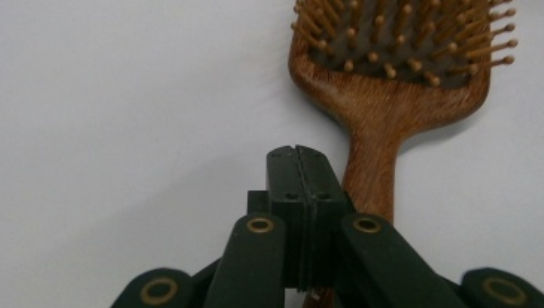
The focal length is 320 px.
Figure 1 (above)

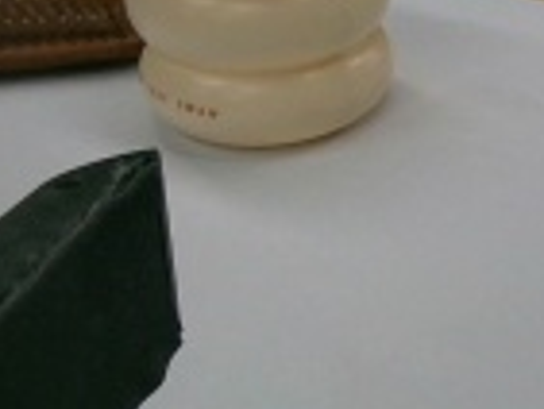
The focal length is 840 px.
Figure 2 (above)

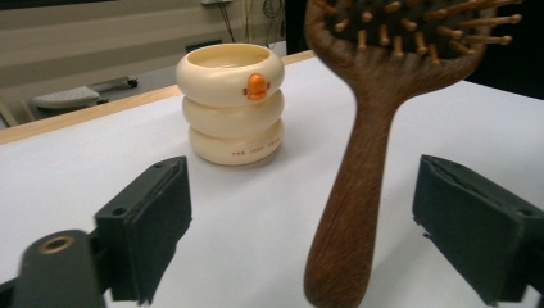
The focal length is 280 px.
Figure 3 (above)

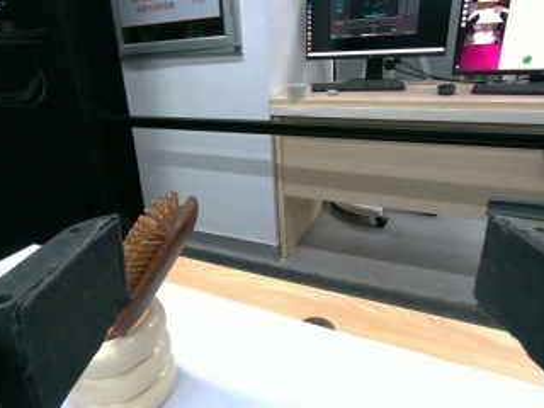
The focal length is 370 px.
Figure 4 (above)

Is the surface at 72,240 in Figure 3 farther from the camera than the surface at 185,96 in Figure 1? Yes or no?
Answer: no
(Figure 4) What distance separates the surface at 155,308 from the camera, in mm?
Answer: 349 mm
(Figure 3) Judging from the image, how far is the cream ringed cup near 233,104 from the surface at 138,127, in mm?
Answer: 175 mm
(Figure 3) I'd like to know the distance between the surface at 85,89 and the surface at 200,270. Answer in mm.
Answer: 1946 mm
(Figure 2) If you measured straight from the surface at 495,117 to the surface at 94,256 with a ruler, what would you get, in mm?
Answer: 278 mm
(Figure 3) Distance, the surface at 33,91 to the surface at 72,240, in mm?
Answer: 1466 mm
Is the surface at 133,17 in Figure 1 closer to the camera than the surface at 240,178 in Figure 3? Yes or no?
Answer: yes
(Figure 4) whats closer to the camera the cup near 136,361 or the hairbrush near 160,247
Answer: the hairbrush
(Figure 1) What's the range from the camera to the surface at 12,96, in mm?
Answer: 156 mm
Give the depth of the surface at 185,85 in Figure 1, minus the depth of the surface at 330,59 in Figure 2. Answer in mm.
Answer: -163 mm
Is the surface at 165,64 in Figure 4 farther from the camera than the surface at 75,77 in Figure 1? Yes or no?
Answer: yes
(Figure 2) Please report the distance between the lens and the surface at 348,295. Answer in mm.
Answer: 256 mm
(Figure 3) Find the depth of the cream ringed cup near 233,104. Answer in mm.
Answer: 241 mm
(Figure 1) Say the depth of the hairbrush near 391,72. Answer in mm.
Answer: 111 mm
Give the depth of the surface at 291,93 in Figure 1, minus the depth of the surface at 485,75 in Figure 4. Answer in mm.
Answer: -1310 mm
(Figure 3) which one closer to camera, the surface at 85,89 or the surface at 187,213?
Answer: the surface at 187,213
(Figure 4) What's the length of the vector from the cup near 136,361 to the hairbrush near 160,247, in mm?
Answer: 118 mm
